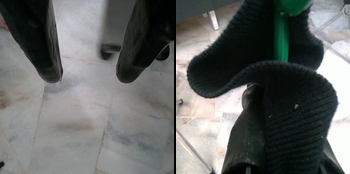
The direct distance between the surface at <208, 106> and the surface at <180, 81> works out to 0.279 m.
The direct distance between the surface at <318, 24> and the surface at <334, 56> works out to 0.392 m.
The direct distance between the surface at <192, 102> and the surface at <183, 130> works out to 0.164 m.
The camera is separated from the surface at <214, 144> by 0.699 m.
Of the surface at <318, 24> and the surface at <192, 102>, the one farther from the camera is the surface at <318, 24>.
